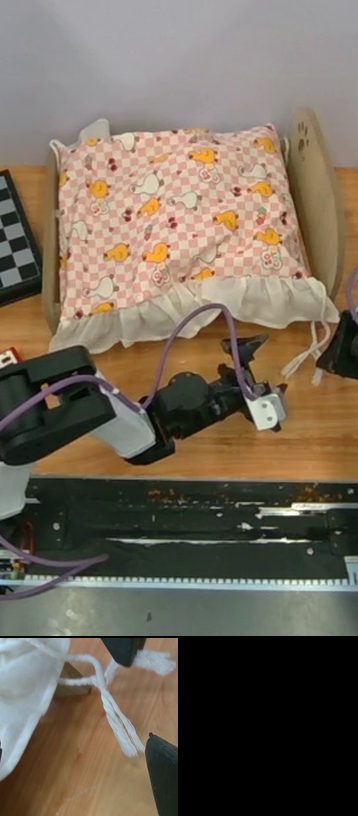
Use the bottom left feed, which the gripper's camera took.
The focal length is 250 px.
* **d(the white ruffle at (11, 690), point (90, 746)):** 0.10m
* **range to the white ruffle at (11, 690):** 0.23m
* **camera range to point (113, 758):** 0.25m
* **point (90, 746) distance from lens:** 0.28m
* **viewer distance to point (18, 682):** 0.24m
